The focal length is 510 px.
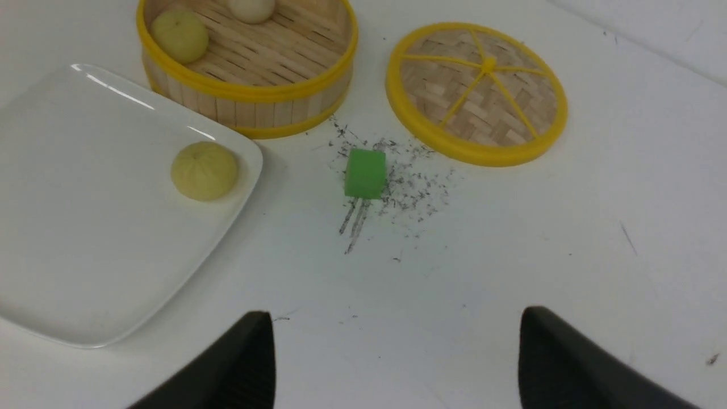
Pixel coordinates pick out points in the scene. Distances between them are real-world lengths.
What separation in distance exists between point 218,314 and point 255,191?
0.13 m

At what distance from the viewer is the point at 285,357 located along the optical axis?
1.351 feet

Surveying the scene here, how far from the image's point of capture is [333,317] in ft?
1.44

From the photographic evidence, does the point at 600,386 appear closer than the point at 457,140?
Yes

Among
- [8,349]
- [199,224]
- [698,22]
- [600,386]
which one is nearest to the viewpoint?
[600,386]

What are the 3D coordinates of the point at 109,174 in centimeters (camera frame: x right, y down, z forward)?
(-24.1, -3.6, 47.0)

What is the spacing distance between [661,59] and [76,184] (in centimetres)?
74.7

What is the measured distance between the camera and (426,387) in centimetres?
41.8

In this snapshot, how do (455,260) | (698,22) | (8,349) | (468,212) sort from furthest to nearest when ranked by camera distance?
(698,22) → (468,212) → (455,260) → (8,349)

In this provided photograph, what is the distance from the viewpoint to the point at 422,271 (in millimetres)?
477

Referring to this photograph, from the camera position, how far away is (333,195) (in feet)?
1.66

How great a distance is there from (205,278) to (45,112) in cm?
23.5

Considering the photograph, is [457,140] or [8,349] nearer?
[8,349]

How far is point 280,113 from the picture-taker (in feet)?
1.67

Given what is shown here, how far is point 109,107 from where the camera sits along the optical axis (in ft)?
1.67

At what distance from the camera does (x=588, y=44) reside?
2.363 feet

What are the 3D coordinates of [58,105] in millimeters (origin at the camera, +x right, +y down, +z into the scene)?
(-305, -104, 499)

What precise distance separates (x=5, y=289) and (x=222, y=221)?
0.17 metres

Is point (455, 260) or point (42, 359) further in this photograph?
point (455, 260)

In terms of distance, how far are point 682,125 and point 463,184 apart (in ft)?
1.08

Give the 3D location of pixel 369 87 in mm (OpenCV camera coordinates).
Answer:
(-6, -147, 599)

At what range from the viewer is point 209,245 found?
450mm

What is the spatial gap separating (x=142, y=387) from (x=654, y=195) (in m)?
0.55
